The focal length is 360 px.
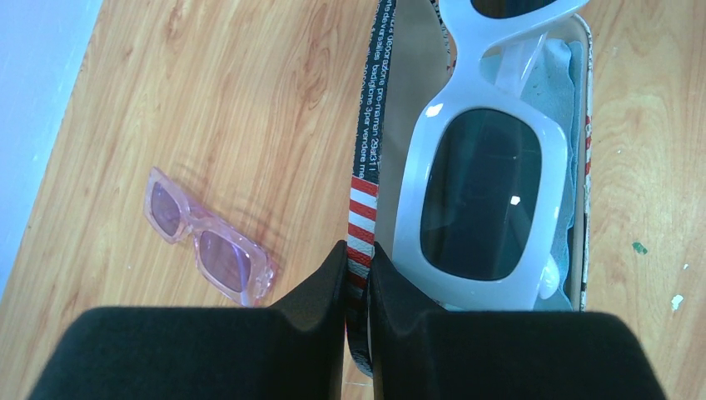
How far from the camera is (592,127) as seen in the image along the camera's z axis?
0.578ft

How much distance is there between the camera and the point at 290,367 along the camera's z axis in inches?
1.56

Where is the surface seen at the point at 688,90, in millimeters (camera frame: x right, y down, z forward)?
(150, -52, 162)

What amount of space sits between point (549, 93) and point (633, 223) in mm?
82

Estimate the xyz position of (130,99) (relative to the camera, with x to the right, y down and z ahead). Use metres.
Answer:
(-0.232, -0.105, 0.360)

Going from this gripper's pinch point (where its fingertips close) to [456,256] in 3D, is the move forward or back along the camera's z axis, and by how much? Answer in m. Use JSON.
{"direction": "back", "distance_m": 0.038}

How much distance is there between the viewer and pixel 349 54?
0.817 ft

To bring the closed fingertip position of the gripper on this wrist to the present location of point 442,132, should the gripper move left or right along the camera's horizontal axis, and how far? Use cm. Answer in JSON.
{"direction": "right", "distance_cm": 2.5}

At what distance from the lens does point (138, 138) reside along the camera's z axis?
34.3 centimetres

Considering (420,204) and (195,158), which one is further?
(195,158)

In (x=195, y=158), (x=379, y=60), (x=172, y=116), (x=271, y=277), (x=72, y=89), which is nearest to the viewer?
(x=379, y=60)

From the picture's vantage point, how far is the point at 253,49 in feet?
0.96

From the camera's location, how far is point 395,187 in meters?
0.14

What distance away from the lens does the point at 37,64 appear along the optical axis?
40.0 centimetres

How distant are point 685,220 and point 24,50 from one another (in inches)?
22.98

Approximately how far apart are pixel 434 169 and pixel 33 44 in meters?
0.50

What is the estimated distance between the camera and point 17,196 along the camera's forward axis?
416 millimetres

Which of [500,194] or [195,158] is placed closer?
[500,194]

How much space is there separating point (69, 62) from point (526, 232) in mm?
536

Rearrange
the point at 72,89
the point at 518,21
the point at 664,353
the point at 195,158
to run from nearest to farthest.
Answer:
1. the point at 518,21
2. the point at 664,353
3. the point at 195,158
4. the point at 72,89

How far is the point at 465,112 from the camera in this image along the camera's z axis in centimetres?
10.3

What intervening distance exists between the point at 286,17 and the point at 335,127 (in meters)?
0.11

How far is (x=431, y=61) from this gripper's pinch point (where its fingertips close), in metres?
0.09

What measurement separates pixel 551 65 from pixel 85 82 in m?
0.48

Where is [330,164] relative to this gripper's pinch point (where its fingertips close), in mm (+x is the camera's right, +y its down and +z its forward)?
(-19, -45, 92)

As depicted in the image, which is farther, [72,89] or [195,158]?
[72,89]

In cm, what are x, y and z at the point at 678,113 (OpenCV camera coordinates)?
(14.6, -4.1, 16.2)
